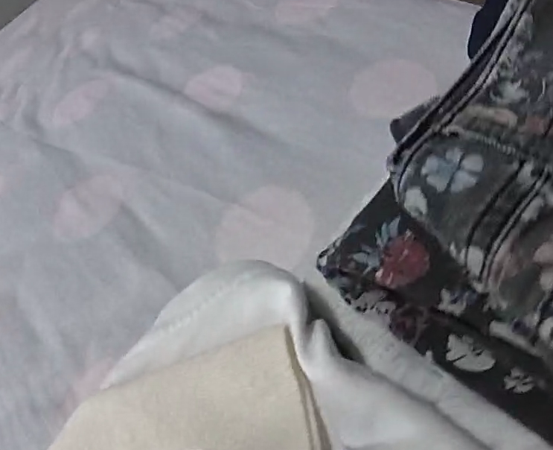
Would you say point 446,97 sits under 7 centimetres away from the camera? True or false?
false

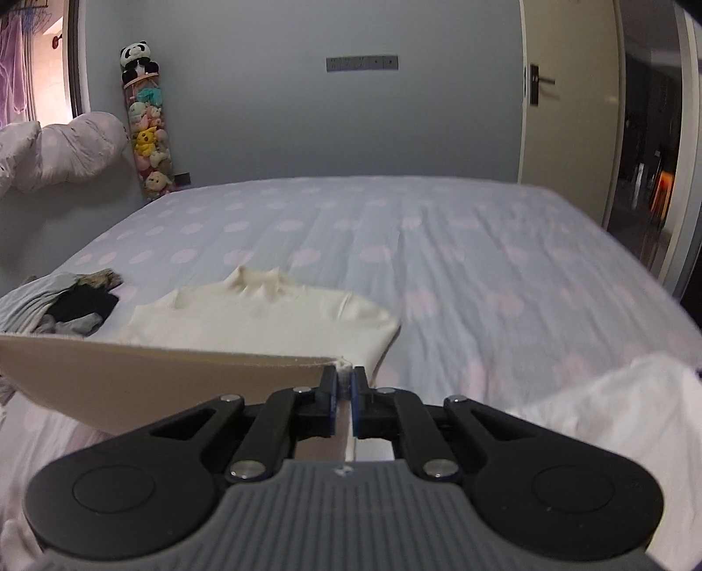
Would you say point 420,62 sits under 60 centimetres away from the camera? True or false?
false

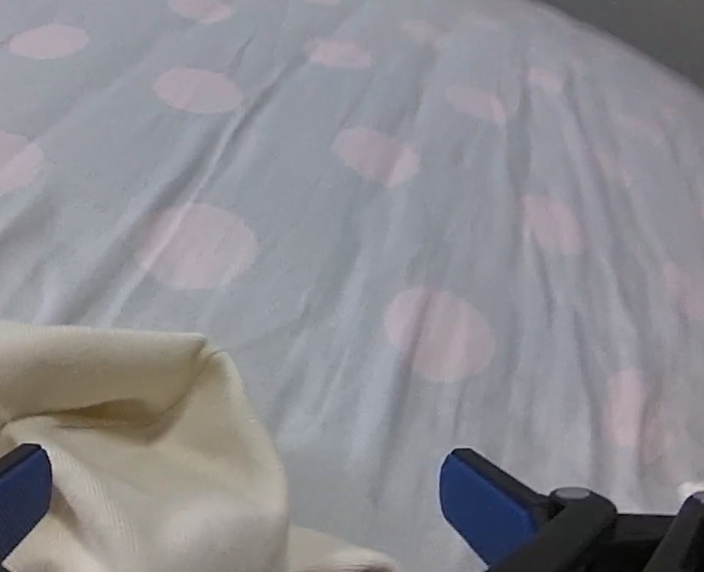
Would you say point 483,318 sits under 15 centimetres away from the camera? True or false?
false

